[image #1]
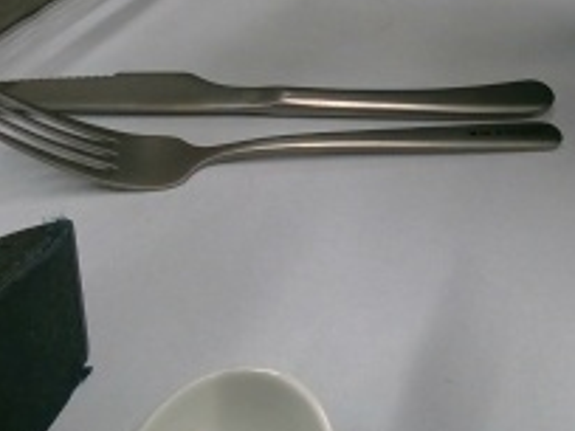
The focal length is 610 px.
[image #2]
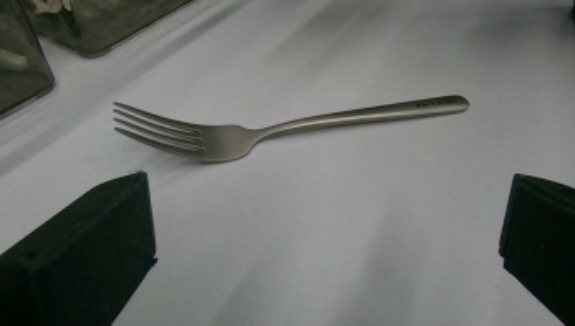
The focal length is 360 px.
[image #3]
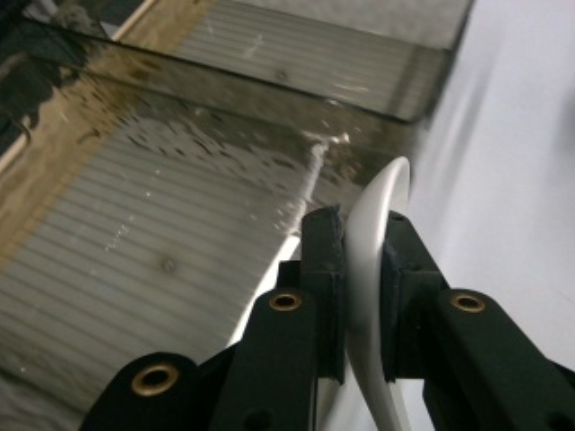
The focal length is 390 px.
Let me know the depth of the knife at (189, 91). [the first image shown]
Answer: Approximately 8.6 inches
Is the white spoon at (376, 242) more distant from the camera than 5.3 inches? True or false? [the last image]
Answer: False
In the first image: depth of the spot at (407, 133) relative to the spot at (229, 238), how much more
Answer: Approximately 1.2 inches
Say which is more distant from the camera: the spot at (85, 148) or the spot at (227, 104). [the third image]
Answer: The spot at (85, 148)
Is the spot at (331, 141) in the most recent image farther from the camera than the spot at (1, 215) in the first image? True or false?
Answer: True
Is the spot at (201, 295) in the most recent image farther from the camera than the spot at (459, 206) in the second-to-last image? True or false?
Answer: True
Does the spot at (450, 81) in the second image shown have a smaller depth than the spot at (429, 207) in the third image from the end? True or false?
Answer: False
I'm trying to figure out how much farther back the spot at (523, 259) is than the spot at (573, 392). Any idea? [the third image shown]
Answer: Approximately 7.1 inches
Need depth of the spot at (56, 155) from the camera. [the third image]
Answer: Approximately 11.7 inches
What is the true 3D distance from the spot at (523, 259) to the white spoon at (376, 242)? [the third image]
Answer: Approximately 7.3 inches
